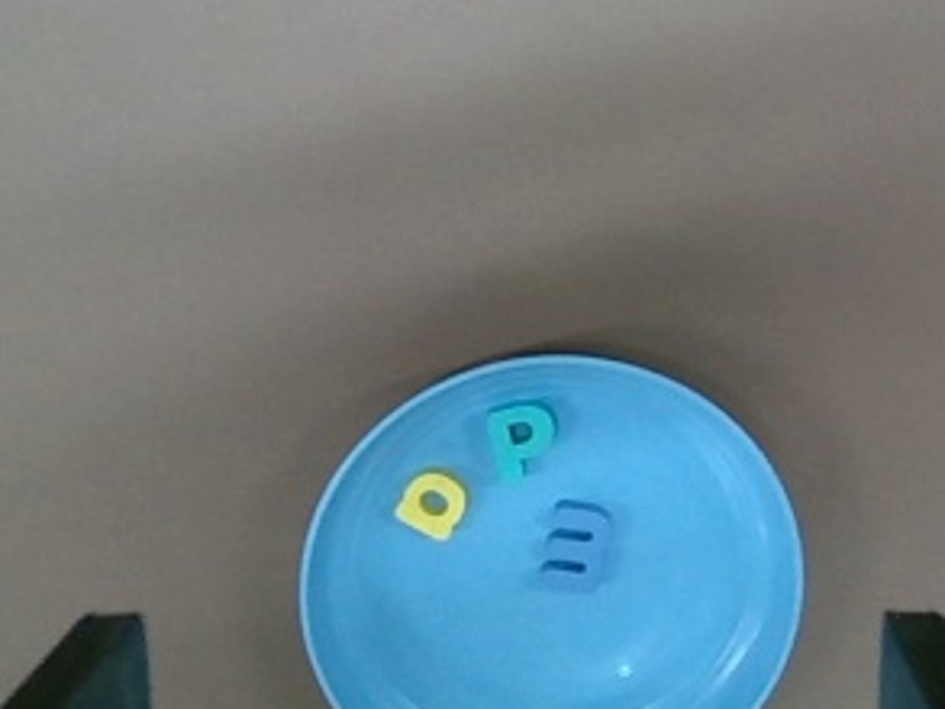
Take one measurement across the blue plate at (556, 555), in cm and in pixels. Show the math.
Real span ≈ 19.6 cm
Edges: (301, 584), (801, 584)
Apparent span = 801 - 301 = 500 px
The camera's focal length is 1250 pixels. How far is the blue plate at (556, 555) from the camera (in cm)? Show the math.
Distance from the camera = focal length * real span / apparent span = 1250 * 19.6 / 500 = 49.0 cm
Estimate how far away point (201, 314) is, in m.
0.485
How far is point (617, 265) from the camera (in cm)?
49.5
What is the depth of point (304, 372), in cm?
49.3
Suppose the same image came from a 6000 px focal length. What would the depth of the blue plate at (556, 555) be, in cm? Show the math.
Distance from the camera = focal length * real span / apparent span = 6000 * 19.6 / 500 = 235.2 cm
